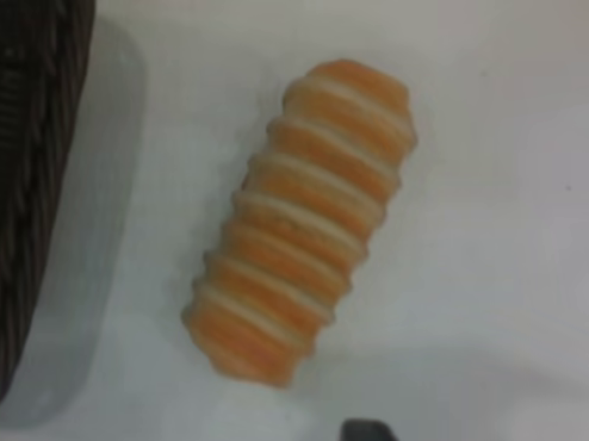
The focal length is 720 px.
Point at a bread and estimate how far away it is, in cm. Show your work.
Location: (316, 193)
Edges: (230, 375), (373, 69)
Size in the image = √((373 - 230)² + (375 - 69)²) = 338 px
True size ≈ 14.4 cm
Depth = focal length × true size / size in the image = 720 × 14.4 / 338 = 30.7 cm
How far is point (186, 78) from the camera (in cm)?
35.4
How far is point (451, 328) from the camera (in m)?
0.326
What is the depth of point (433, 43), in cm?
34.7
